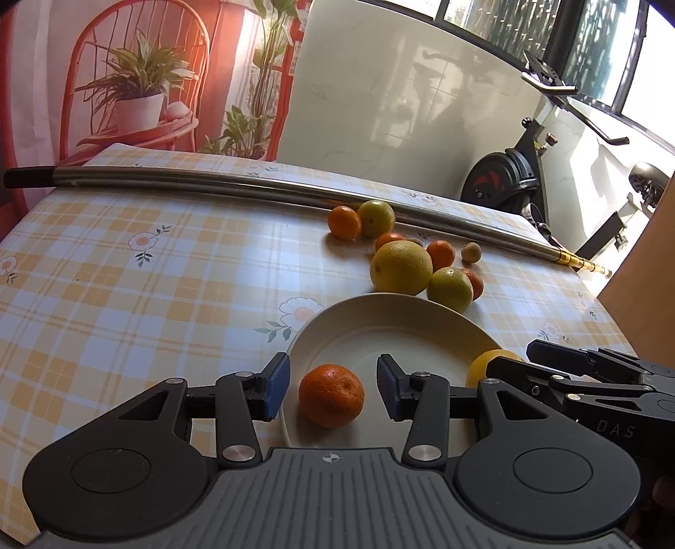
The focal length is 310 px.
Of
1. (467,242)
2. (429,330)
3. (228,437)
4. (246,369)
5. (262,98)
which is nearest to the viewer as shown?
(228,437)

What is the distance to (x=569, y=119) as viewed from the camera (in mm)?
1025

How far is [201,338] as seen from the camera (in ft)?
0.697

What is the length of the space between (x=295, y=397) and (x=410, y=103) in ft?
4.892

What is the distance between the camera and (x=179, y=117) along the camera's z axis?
0.661 metres

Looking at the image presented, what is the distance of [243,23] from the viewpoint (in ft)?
2.091

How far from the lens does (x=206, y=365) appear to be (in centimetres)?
19.8

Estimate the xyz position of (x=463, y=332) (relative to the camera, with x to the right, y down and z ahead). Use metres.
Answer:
(0.115, 0.040, 0.257)

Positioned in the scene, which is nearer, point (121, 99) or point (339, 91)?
point (121, 99)

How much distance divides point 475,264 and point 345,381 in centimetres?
30.1

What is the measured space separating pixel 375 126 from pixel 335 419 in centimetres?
145.1

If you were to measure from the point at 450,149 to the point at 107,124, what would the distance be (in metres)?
1.510

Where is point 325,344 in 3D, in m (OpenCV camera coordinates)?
(-0.004, 0.042, 0.224)

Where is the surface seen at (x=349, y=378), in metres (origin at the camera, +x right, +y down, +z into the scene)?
(0.010, 0.054, 0.179)

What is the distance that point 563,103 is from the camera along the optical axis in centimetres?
82.1

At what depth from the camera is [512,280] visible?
1.288ft

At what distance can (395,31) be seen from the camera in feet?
3.397

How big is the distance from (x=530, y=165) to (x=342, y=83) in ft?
2.866

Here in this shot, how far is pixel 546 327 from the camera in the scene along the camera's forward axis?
13.07 inches

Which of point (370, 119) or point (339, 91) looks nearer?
point (339, 91)

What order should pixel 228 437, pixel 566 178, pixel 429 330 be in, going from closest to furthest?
pixel 228 437
pixel 429 330
pixel 566 178

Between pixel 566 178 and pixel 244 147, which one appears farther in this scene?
pixel 566 178

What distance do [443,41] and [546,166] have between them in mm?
764
